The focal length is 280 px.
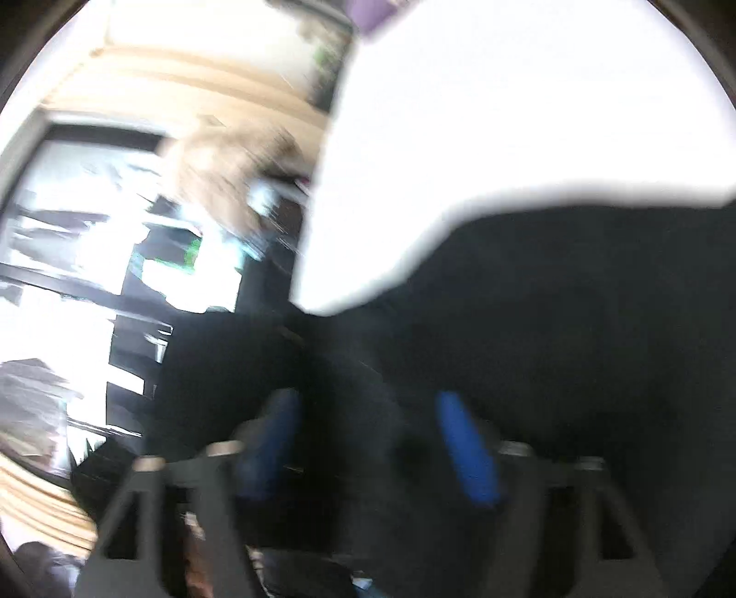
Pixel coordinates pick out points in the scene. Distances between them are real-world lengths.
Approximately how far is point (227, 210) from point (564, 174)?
125.4cm

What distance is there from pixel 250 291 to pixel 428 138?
134.9 cm

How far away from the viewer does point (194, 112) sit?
3.300ft

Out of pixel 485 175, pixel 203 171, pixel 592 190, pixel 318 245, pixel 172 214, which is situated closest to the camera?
pixel 592 190

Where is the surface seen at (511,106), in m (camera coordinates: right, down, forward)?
(0.132, -0.201, 0.184)

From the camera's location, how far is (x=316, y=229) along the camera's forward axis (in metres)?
0.499

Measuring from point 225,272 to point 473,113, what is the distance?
260.4 centimetres

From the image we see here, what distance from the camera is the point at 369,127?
16.36 inches

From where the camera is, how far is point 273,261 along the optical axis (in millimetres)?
1652

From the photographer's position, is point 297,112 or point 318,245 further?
point 297,112

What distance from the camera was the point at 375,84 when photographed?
44.5 centimetres

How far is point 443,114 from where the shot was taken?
0.858 ft

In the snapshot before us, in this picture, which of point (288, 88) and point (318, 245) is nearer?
point (318, 245)

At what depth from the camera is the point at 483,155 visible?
210mm

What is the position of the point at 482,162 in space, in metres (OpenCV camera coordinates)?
(0.099, -0.140, 0.209)

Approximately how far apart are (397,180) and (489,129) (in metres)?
0.135

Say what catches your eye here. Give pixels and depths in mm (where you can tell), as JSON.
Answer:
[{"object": "dark pants", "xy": [575, 322]}, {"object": "large window", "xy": [92, 230]}, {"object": "beige coat", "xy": [221, 170], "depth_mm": 975}]

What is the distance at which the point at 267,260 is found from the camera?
1.605 meters
